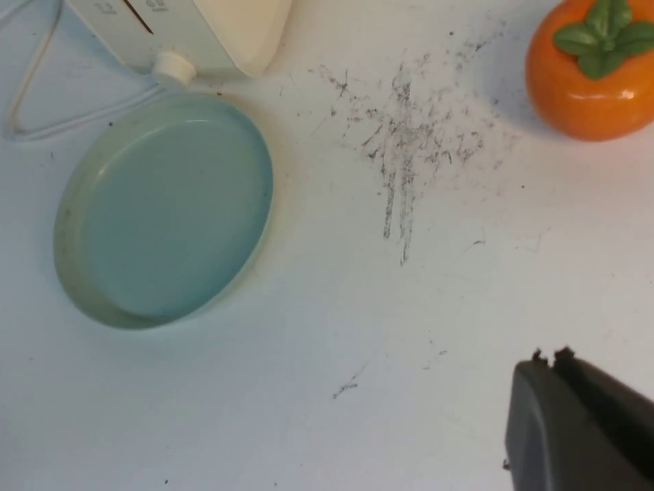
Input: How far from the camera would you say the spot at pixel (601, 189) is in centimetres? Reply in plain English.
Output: The depth of the spot at pixel (601, 189) is 36.5 centimeters.
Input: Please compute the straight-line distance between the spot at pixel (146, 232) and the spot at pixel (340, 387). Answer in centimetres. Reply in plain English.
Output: The distance from the spot at pixel (146, 232) to the spot at pixel (340, 387) is 19.9 centimeters.
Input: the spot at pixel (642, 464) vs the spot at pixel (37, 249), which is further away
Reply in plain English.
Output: Between the spot at pixel (642, 464) and the spot at pixel (37, 249), the more distant from the lens is the spot at pixel (37, 249).
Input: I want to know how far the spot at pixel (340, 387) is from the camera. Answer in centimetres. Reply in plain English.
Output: The distance from the camera to the spot at pixel (340, 387) is 37.4 centimeters.
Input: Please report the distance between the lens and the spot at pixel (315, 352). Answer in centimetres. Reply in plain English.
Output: The camera sees the spot at pixel (315, 352) at a depth of 38.9 centimeters.
